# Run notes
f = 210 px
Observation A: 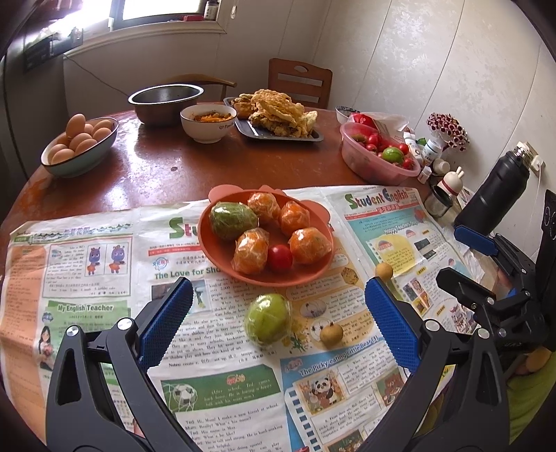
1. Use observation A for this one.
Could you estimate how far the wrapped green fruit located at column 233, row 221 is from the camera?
about 8.7 inches
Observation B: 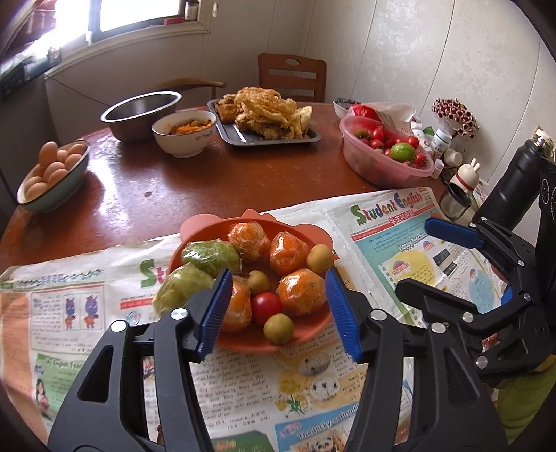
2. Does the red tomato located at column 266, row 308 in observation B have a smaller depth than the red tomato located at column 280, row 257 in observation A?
yes
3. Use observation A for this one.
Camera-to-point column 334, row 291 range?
about 9.2 inches
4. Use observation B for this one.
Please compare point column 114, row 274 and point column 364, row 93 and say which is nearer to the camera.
point column 114, row 274
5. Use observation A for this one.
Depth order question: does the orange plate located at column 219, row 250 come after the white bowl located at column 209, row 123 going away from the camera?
no
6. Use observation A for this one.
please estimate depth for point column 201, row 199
about 11.3 inches
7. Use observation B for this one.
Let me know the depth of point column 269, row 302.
about 6.7 inches
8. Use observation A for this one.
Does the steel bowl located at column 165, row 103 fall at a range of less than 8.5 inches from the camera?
no
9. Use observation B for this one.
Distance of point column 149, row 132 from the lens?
about 13.5 inches
